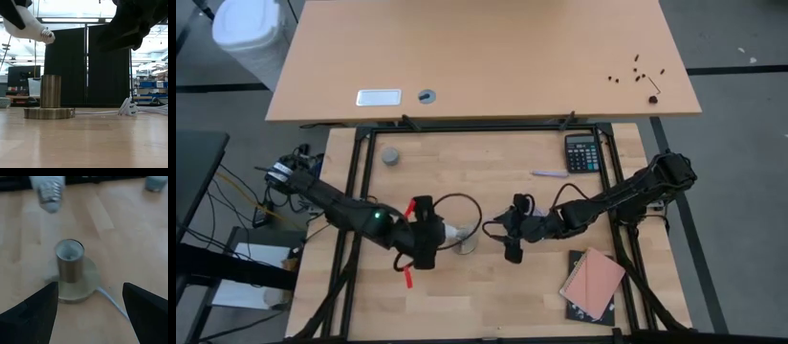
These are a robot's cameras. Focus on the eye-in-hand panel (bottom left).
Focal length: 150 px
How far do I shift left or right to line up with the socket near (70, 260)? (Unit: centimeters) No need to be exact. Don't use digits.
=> Left: two centimetres.
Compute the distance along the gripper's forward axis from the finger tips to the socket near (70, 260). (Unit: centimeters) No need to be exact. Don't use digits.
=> Ten centimetres.
